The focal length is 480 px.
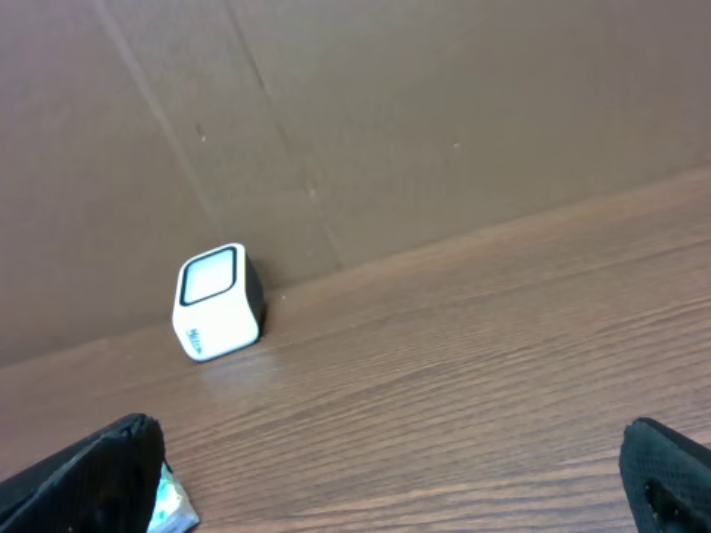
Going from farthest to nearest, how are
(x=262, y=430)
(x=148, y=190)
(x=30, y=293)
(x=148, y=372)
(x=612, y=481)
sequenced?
(x=30, y=293) > (x=148, y=190) > (x=148, y=372) > (x=262, y=430) > (x=612, y=481)

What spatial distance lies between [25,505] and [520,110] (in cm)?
56.5

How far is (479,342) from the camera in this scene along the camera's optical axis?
0.405m

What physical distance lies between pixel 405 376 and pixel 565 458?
0.501 feet

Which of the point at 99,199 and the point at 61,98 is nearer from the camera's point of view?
the point at 61,98

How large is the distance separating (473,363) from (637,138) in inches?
13.95

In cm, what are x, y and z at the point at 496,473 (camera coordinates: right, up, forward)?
(8.7, -12.7, 28.9)

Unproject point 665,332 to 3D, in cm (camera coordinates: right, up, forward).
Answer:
(22.6, -4.8, 33.0)

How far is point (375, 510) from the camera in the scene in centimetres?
30.1

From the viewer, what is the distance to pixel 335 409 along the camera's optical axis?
15.89 inches

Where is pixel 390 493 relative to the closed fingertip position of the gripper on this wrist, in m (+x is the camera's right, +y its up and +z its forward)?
(0.015, -0.112, 0.213)

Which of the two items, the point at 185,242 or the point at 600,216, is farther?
the point at 185,242

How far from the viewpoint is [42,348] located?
2.726 feet

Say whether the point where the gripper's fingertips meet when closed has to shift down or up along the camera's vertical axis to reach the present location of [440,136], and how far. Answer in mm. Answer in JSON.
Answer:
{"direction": "up", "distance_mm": 188}

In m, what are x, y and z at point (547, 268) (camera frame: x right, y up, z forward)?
(0.191, -0.002, 0.464)

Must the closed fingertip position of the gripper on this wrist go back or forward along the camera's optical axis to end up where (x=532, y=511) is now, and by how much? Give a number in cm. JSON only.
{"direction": "forward", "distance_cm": 16.4}

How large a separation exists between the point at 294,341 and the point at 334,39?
0.336 m

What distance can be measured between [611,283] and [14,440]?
667 mm

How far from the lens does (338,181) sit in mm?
610

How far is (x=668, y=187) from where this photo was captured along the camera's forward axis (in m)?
0.512

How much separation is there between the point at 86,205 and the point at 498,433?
0.623m

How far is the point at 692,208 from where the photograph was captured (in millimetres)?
457

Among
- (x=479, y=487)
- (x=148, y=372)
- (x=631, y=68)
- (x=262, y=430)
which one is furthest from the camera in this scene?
(x=148, y=372)

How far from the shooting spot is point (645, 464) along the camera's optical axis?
8.3 cm

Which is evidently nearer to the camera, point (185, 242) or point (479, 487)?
point (479, 487)

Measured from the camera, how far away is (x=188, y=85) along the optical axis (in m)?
0.582

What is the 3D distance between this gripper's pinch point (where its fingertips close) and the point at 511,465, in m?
0.231
